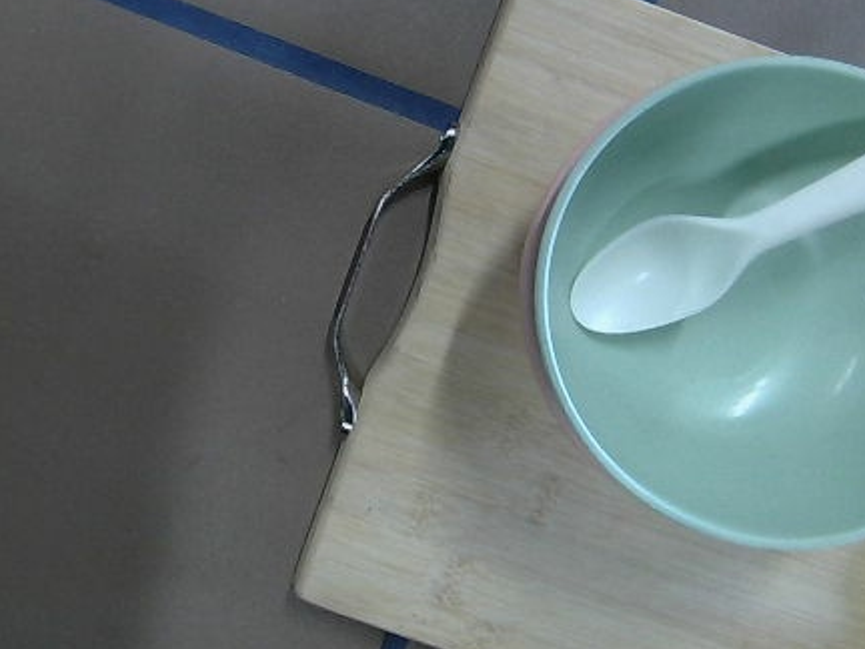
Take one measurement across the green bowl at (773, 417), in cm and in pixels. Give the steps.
Actual size ≈ 13.2 cm
Edge pixels: (735, 63), (735, 541)
Apparent size = 541 - 63 = 478 px
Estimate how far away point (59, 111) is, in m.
0.33
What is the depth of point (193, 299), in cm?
33.2
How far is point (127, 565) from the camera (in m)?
0.33
